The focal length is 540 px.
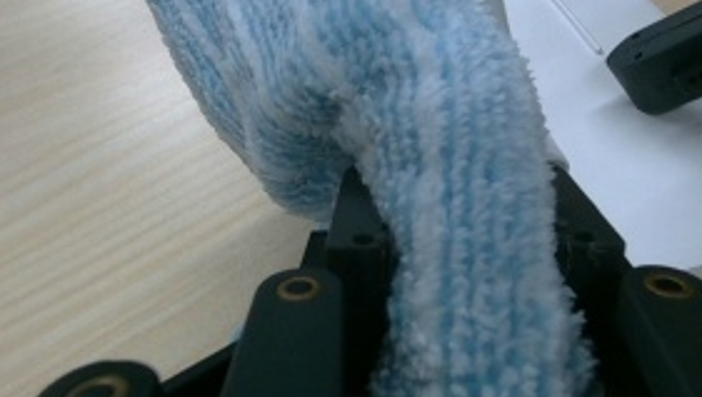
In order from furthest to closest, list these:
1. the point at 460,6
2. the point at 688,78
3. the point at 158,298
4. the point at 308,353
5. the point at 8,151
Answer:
the point at 8,151
the point at 158,298
the point at 688,78
the point at 460,6
the point at 308,353

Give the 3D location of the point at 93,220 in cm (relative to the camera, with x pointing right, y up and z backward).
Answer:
(-9.3, -0.8, -20.9)

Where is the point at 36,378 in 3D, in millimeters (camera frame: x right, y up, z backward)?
(-92, -53, -174)

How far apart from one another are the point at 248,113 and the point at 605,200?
10.8 cm

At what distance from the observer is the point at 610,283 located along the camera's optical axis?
2.97 inches

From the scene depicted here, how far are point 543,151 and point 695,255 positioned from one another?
95 millimetres

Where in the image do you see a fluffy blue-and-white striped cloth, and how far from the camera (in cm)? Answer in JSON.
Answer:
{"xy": [341, 51], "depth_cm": 8.8}

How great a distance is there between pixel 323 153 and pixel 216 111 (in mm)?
37

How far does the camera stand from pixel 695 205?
0.495 feet

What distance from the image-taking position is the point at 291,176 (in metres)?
0.128

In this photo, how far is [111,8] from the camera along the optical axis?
1.003ft

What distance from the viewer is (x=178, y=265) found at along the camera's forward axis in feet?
0.622

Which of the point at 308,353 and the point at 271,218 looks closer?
the point at 308,353

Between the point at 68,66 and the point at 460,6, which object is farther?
the point at 68,66

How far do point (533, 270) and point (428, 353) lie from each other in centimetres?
1.8

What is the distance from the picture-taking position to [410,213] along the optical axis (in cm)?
7.9

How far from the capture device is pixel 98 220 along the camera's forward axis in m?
0.208

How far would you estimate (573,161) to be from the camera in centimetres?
16.8
